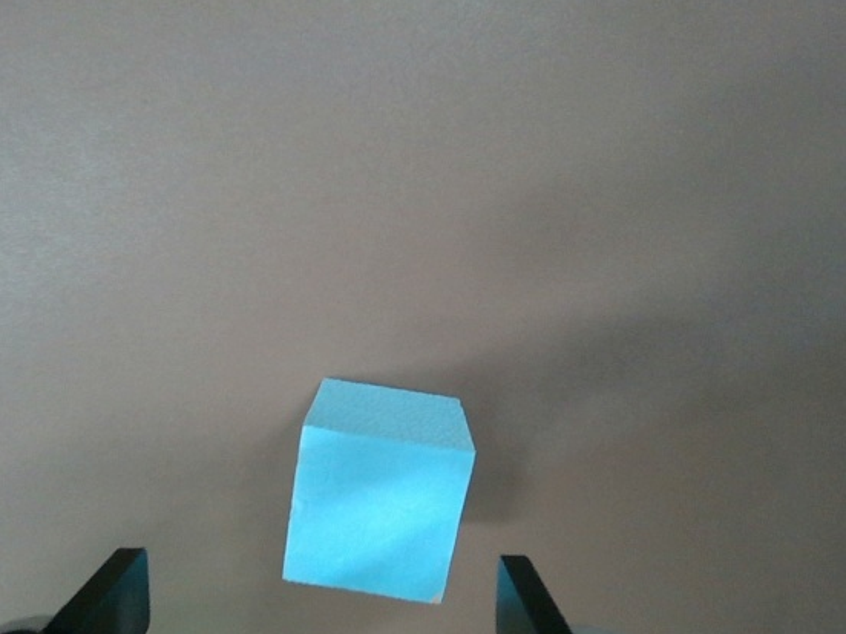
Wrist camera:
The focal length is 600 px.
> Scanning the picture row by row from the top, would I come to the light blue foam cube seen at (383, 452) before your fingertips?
Yes
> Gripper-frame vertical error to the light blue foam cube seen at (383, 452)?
0.028 m up
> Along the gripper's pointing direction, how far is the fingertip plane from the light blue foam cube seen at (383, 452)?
0.036 m
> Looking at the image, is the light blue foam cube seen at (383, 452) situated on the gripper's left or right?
Right
